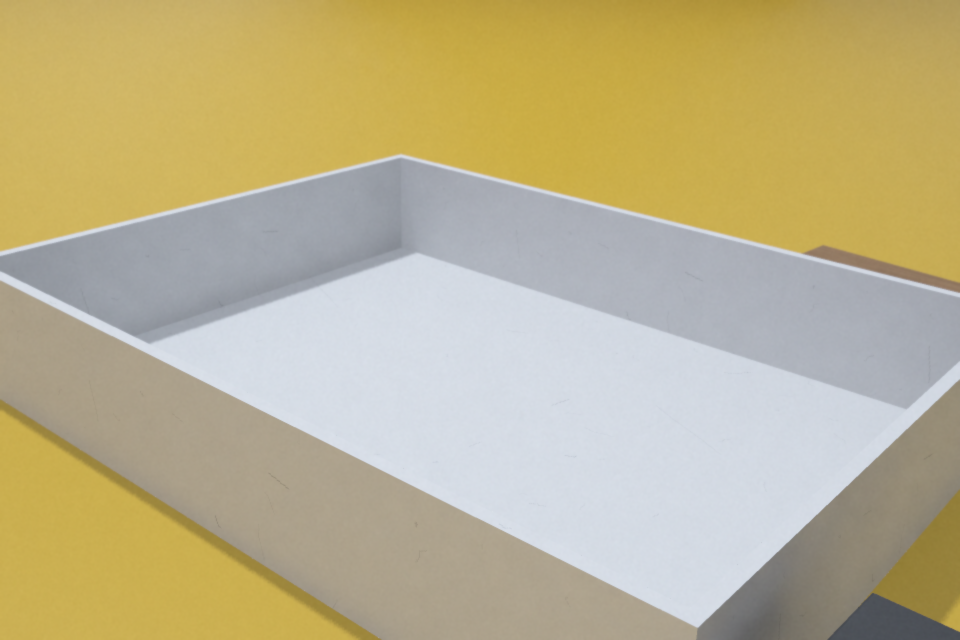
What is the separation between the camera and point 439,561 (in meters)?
0.24

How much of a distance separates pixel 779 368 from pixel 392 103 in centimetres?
51.8

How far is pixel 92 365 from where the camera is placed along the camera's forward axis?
1.046 ft

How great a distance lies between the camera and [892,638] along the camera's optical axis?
0.20 metres

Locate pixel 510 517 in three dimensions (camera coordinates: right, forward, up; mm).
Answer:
(9, 305, -56)

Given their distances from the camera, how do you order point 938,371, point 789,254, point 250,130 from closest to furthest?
point 938,371, point 789,254, point 250,130

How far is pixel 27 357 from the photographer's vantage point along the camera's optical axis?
34.7cm

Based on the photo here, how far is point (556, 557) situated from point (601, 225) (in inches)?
9.55

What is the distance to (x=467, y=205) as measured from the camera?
0.48 metres

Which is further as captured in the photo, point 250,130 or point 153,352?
point 250,130

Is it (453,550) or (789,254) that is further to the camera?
(789,254)

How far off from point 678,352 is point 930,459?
0.13 metres

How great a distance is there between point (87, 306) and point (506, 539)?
23.6 cm

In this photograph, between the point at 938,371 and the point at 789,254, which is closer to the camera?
the point at 938,371

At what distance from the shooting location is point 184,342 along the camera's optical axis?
0.41m

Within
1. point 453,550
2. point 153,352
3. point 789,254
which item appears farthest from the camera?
point 789,254

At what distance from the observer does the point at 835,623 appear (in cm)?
26.4

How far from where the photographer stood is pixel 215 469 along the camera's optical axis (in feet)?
0.95

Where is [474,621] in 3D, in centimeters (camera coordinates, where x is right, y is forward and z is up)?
(-0.1, 23.5, -6.6)

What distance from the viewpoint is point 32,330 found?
0.34 metres

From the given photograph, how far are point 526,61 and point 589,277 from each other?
646 millimetres

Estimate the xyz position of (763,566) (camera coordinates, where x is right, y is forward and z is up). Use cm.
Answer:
(5.6, 21.2, -4.9)

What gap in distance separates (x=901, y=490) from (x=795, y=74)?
814 mm
